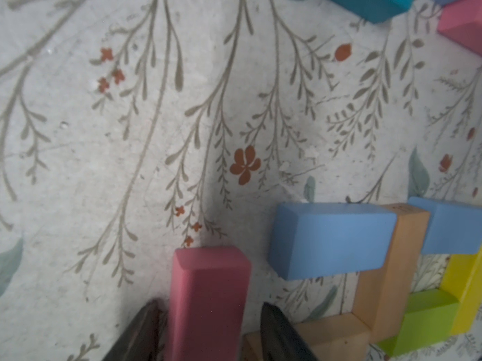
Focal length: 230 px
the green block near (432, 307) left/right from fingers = right 14 cm
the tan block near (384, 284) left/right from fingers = right 9 cm
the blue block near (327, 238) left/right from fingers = right 5 cm
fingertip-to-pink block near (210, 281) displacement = left 0 cm / up 2 cm / back 0 cm
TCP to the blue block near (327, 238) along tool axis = 2 cm
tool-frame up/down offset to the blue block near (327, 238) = up 2 cm
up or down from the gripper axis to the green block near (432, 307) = down
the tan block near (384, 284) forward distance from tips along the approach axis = 3 cm
